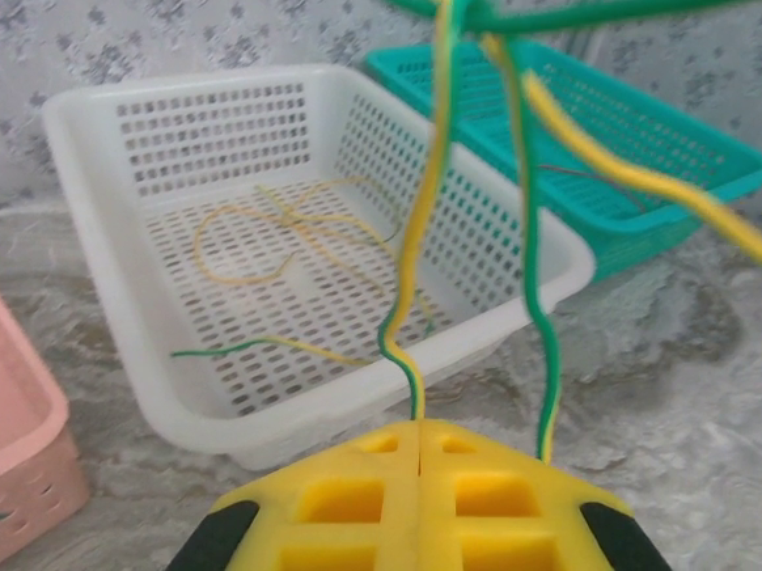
The sideways correction needed to align the end effector with the teal basket at (627, 227) is 0.14 m right.
The distance separating the pink basket at (36, 486) from the fingertips is 0.23 m.
The TCP must translate sideways to align with the white basket at (152, 152), by 0.23 m left.
